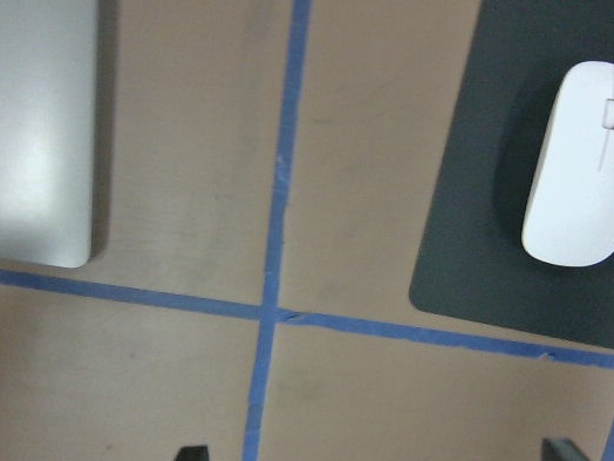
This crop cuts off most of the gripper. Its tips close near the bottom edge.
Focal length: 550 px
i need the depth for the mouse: Approx. 0.285 meters.
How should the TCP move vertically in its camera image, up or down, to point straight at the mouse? Up.
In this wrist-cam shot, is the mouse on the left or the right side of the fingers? Right.
